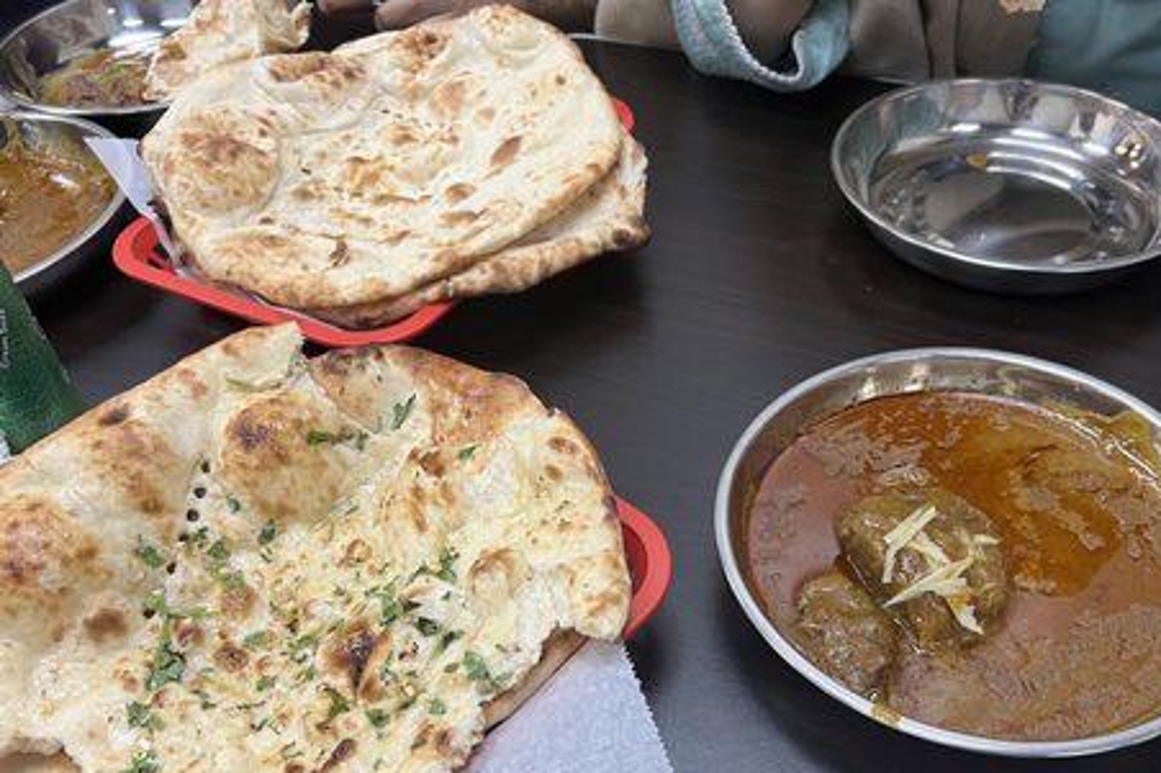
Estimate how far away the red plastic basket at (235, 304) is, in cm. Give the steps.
Endpoints: (112, 255), (636, 123)
Physical size ≈ 24.5 cm
Apparent size = sqrt((636 - 112)^2 + (255 - 123)^2) = 540 px
Focal length ≈ 1240 px
Distance = focal length * physical size / apparent size = 1240 * 24.5 / 540 = 56.3 cm
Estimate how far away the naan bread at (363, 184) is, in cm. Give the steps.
Endpoints: (170, 220), (620, 121)
Physical size ≈ 23.0 cm
Apparent size = sqrt((620 - 170)^2 + (220 - 121)^2) = 461 px
Distance = focal length * physical size / apparent size = 1240 * 23.0 / 461 = 61.9 cm
